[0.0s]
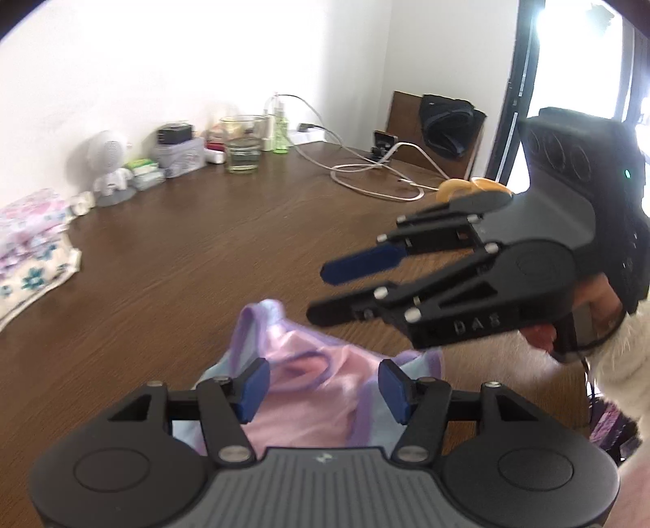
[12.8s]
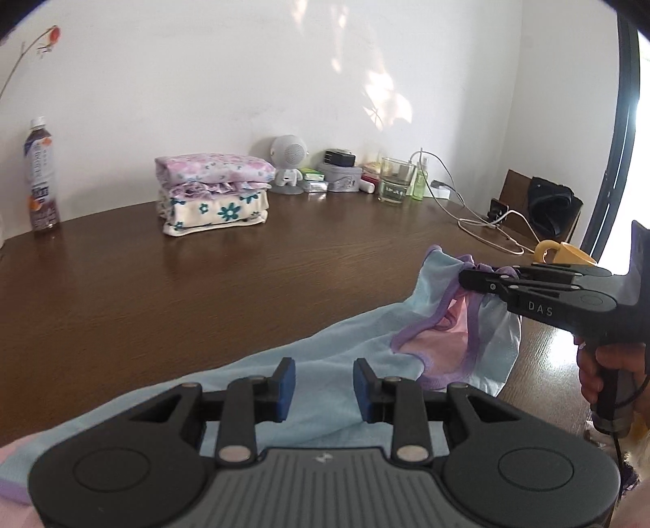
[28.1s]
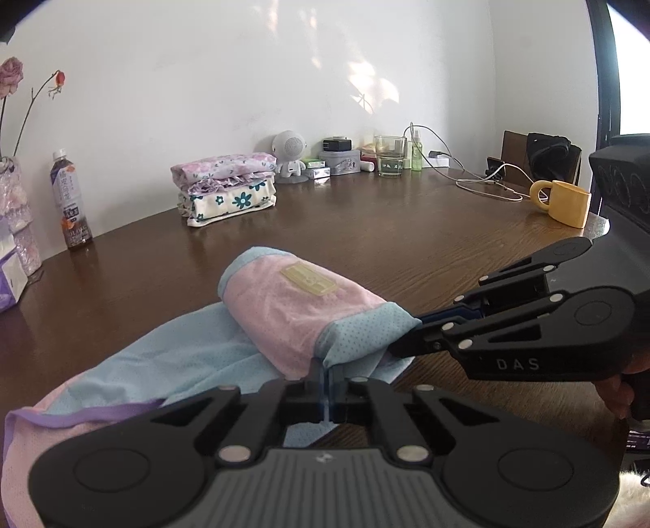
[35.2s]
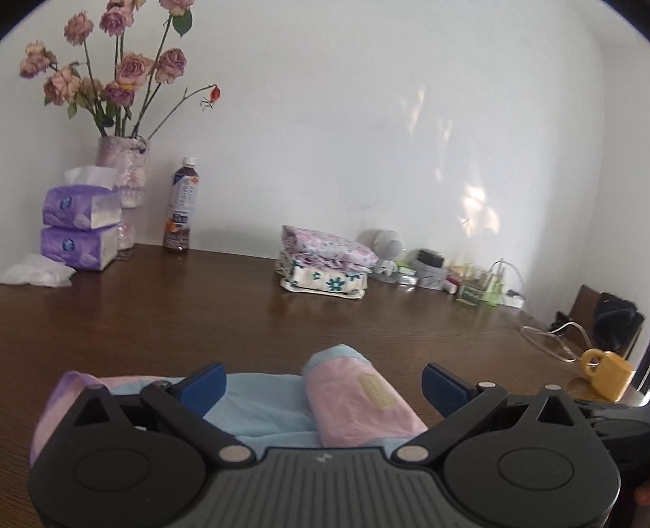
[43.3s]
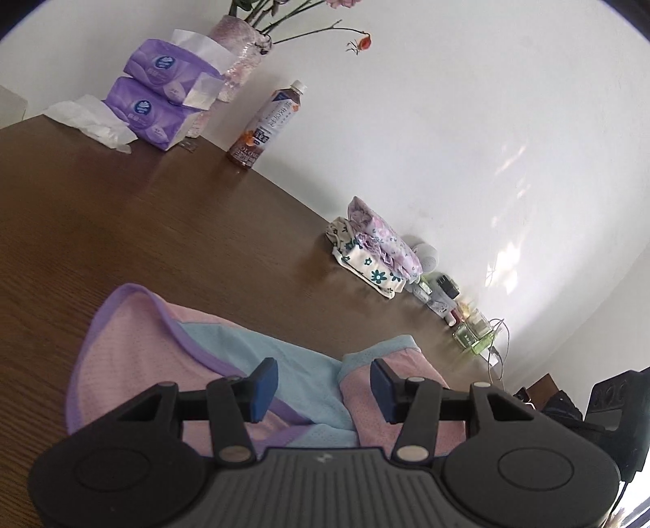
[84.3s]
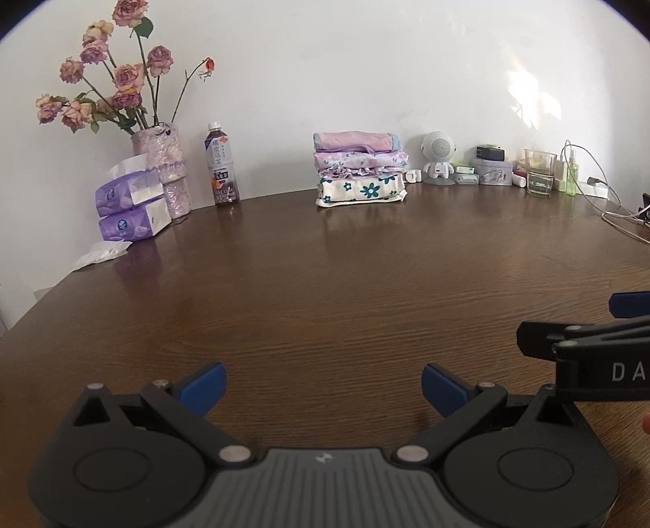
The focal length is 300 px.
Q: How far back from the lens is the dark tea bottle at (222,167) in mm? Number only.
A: 646
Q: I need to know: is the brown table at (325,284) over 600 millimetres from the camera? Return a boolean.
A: false
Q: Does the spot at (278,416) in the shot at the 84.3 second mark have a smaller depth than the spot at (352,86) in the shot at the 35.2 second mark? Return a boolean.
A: true
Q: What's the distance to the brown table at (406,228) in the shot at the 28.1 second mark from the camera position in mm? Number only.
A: 414
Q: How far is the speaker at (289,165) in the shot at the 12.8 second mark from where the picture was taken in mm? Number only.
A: 625
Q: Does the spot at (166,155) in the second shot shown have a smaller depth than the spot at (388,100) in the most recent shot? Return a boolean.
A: true
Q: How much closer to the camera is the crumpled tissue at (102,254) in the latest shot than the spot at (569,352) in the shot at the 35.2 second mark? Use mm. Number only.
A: 119
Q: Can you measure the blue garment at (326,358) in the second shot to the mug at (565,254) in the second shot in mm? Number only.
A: 545
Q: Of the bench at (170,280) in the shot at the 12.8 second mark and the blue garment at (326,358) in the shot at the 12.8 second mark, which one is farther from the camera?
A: bench
